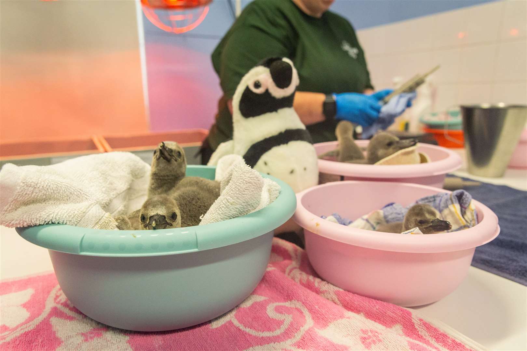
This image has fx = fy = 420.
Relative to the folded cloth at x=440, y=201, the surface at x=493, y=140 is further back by 43.1 centimeters.
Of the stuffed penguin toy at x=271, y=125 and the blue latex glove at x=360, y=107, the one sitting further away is the blue latex glove.
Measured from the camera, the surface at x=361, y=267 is 54.4 centimeters away.
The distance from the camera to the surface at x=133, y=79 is 118.2 centimeters.
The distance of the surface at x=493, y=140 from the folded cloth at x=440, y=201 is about 55.2 centimeters.
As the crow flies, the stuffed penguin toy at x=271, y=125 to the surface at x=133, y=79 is 64.8 centimeters.
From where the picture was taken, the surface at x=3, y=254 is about 68.2 centimeters away.
